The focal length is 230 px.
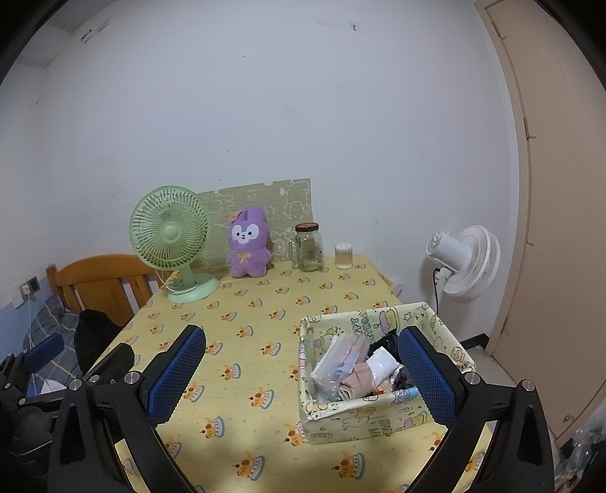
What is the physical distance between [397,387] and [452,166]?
0.875 m

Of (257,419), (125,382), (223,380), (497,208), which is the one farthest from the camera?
(497,208)

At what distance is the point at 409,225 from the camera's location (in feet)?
2.670

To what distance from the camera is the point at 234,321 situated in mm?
503

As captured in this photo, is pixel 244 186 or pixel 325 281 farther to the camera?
pixel 244 186

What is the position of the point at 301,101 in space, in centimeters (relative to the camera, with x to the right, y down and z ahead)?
(0.1, -53.3, 64.6)

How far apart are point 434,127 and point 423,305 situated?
754mm

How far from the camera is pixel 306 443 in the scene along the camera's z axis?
226mm

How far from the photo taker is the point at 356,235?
818 mm

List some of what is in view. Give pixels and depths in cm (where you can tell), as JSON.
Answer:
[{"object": "folded white cloth", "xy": [383, 360], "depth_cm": 25.0}, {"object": "yellow cartoon-print fabric basket", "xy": [364, 417], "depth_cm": 19.3}, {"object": "white floor fan", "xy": [464, 262], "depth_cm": 66.0}, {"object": "clear pouch", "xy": [341, 360]}]

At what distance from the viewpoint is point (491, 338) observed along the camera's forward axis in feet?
3.316

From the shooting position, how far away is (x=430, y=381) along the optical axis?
2.85 inches

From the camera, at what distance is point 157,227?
0.484 metres

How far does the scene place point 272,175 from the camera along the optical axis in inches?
28.88

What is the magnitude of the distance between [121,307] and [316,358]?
3.291 feet

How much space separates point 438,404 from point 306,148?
0.772m

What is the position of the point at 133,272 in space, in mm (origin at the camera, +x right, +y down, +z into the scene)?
(-687, 46, 780)
